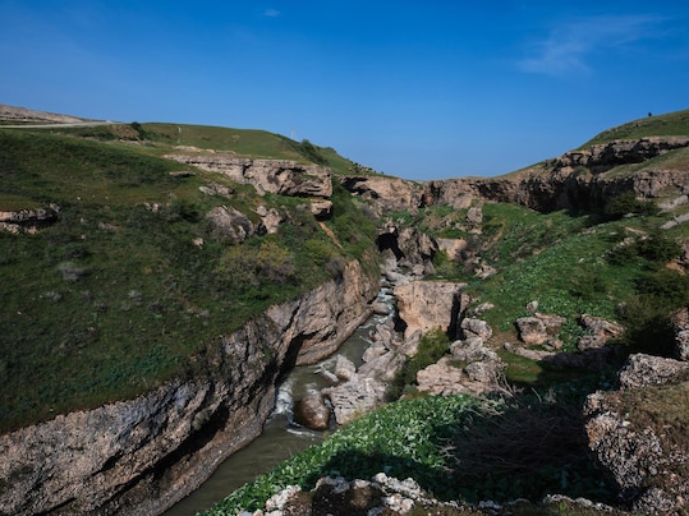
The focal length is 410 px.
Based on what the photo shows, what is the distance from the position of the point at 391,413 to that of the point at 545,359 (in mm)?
6749

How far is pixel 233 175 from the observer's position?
43.1m

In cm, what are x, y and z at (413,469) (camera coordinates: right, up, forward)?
(163, -498, 951)

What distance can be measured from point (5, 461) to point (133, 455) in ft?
11.5

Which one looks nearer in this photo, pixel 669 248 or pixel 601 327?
pixel 601 327

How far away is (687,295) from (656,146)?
2103 centimetres

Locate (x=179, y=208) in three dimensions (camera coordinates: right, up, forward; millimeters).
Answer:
(-11763, 3529, 29627)

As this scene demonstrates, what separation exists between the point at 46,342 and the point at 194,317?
6136mm

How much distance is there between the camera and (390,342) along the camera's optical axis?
29060mm

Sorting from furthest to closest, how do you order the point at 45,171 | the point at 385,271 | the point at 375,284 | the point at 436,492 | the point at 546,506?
1. the point at 385,271
2. the point at 375,284
3. the point at 45,171
4. the point at 436,492
5. the point at 546,506

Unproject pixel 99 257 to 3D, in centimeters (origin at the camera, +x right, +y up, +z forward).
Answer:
(-1299, 4, 2221)

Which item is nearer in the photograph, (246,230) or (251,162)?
(246,230)

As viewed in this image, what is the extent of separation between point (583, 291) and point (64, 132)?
53.2m

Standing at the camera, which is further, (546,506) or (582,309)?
(582,309)

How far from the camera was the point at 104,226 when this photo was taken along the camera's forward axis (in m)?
24.5

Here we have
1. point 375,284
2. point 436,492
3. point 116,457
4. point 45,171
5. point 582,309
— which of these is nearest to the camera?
point 436,492

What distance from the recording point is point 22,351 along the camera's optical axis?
15673 mm

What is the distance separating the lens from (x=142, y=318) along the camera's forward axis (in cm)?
1944

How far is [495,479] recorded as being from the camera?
8.44m

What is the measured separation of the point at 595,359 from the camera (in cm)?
1441

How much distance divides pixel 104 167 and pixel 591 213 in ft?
131

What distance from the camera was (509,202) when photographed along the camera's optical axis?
47.8m

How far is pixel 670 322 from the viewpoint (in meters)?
13.2
